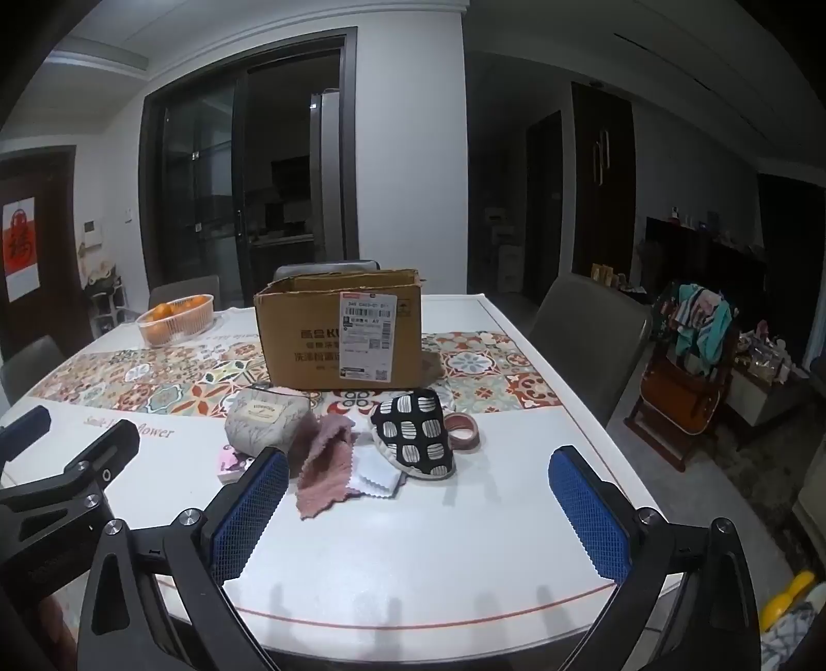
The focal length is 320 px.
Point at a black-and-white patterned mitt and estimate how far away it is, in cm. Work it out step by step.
Position in the image: (408, 425)
Endpoints: (400, 395), (421, 478)
Size in pixels = √((421 - 400)² + (478 - 395)²) = 86 px
Real size ≈ 8.4 cm
Distance = focal length · real size / size in pixels = 320 · 8.4 / 86 = 31.3 cm
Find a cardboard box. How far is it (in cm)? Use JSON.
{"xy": [328, 329], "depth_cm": 41.0}
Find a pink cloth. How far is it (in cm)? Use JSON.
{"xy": [328, 436], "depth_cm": 31.4}
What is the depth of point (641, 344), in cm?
38.5
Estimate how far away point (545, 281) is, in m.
3.047
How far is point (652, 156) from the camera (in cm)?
191.6
